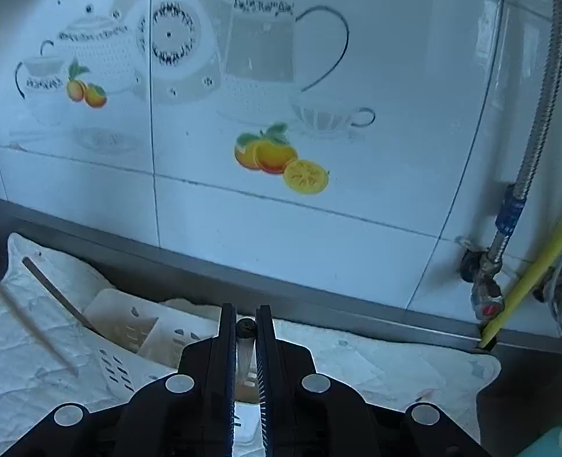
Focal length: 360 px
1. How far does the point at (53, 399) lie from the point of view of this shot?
35.0 centimetres
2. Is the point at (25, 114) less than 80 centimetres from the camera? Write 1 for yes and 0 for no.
1
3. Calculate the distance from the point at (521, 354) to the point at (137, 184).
55.9 centimetres
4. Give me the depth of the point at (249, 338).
12.1 centimetres
